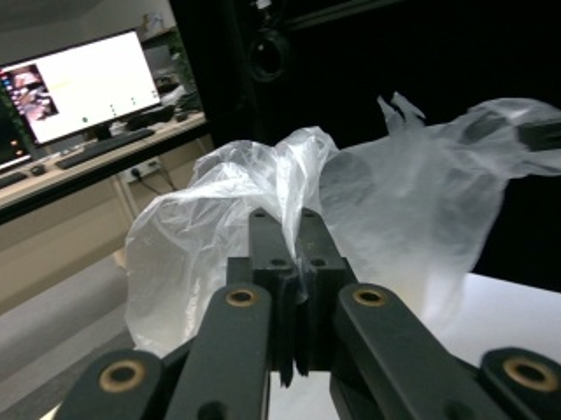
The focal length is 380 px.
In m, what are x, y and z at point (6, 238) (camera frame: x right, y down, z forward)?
(-1.043, 0.110, 1.353)

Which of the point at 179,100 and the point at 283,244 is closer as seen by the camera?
the point at 283,244

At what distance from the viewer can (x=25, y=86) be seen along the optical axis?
1555 millimetres

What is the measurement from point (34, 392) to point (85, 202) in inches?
31.92

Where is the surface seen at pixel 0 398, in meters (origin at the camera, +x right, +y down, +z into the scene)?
(-1.160, 0.785, 1.473)

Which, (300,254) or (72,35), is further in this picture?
(72,35)

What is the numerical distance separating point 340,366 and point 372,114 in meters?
1.25

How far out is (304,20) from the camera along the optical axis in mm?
1202

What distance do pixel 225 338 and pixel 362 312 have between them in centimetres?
2.5

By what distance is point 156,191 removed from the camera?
5.538 feet

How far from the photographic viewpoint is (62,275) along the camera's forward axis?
1.54 metres

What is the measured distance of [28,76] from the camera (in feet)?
5.08

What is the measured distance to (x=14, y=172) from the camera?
1.57 metres

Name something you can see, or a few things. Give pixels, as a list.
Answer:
- bag (307,172)

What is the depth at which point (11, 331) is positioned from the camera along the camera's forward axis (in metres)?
1.89

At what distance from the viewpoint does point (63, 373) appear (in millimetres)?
1539

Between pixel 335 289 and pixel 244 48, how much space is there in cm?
140.9

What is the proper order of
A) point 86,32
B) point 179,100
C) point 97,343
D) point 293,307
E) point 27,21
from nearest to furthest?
point 293,307
point 97,343
point 179,100
point 27,21
point 86,32
